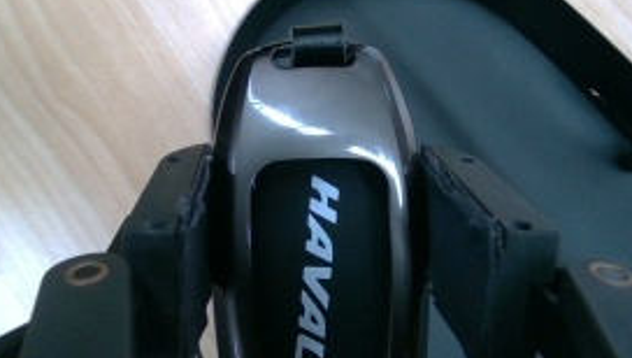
Looking at the point at column 152, row 219 and the point at column 582, row 170, the camera sits closer to the point at column 152, row 219.
The point at column 47, row 177 appears at a camera distance of 233 millimetres.
Comparing the point at column 277, row 117 with the point at column 52, row 252, the nearer to the camera is the point at column 277, row 117.
Relative to the camera, the point at column 456, row 47 sits at a depth of 231 millimetres.
